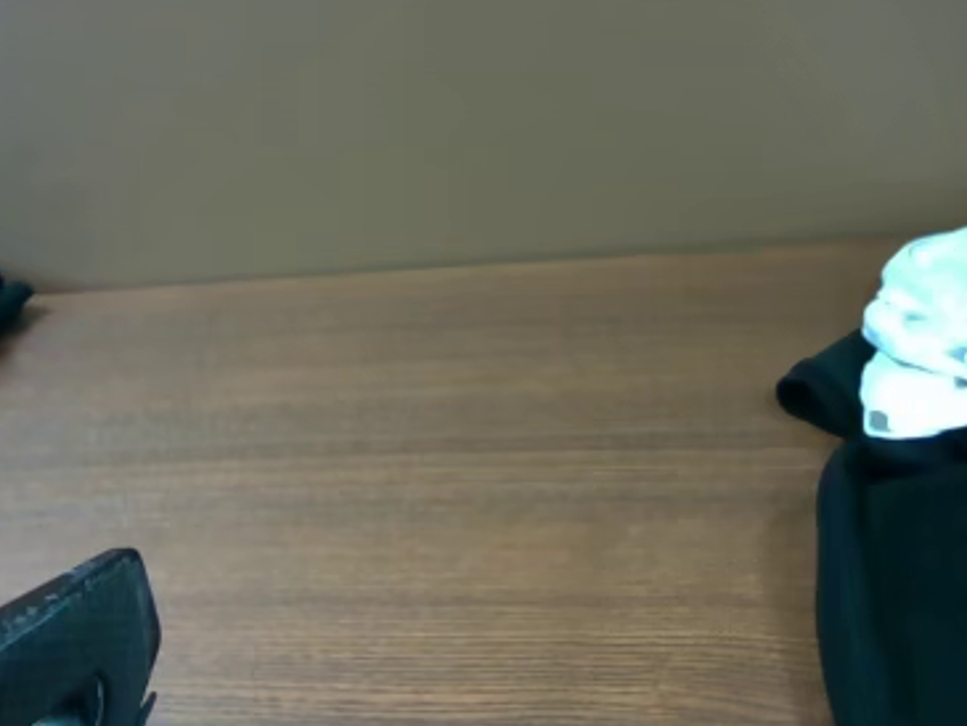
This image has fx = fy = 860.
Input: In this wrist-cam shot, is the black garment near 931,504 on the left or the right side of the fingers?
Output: Right.
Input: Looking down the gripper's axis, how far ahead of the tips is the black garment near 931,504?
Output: 7.7 in.
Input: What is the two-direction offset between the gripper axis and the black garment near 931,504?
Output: 5.2 in to the right, 5.7 in down.
